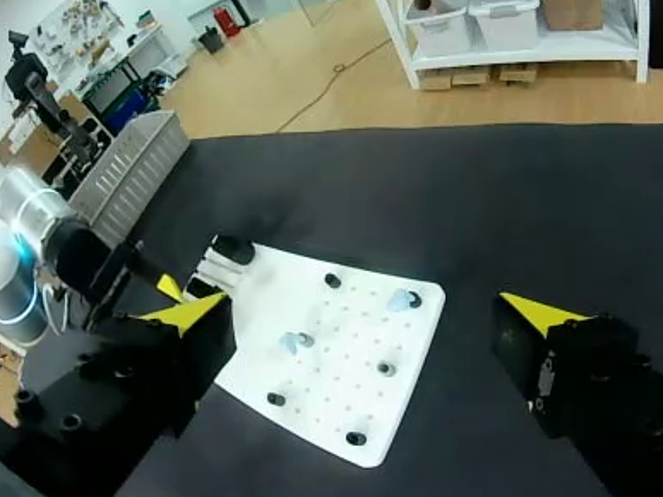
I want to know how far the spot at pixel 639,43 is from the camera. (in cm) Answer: Maybe 85.9 cm.
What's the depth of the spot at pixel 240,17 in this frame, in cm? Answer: Its depth is about 353.0 cm.
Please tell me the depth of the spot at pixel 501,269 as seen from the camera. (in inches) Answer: About 10.5 in.
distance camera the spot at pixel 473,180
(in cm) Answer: Around 32.3 cm.
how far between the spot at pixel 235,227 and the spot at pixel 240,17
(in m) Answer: It comes to 4.145 m.
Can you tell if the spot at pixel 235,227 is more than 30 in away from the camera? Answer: nope
